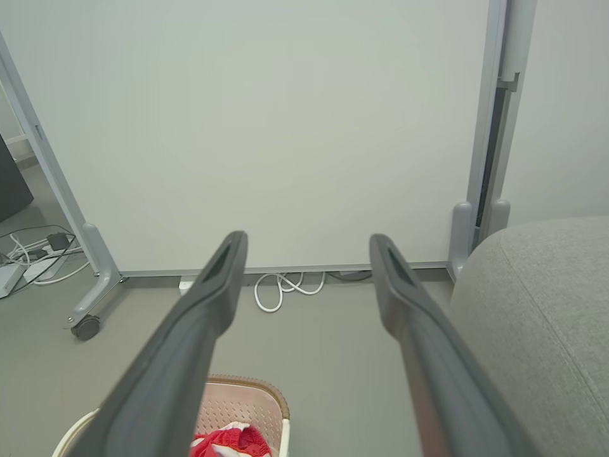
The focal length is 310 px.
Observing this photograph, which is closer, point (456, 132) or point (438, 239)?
point (456, 132)

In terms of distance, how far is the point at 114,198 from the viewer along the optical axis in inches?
31.62

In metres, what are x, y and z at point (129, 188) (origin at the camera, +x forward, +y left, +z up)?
(0.783, 0.440, 0.100)

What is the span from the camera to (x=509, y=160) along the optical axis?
640 mm

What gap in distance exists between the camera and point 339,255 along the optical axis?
2.653 feet

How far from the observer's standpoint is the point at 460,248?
0.75 m

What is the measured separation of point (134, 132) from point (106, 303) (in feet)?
1.76

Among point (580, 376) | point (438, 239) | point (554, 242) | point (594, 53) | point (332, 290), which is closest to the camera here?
point (580, 376)

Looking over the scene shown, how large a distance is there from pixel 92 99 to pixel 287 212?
49.7 centimetres

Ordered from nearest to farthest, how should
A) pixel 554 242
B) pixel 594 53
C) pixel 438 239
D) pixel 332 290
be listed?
pixel 554 242 < pixel 594 53 < pixel 438 239 < pixel 332 290

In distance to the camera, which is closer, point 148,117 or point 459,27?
point 459,27

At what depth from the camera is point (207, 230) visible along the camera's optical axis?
819 mm

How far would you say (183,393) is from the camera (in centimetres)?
6.3

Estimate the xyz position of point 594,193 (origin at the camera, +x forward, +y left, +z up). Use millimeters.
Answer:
(649, -639, 78)

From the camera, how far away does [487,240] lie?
17.28 inches

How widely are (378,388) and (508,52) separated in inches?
26.71

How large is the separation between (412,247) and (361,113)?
1.160 feet

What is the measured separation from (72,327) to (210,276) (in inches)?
36.23

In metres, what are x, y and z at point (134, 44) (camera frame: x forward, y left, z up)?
(0.612, 0.341, 0.369)

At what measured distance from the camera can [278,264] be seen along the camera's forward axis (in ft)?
2.78

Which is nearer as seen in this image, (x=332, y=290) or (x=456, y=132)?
(x=456, y=132)

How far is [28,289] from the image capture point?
1.06 meters

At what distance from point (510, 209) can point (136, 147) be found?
0.88 metres
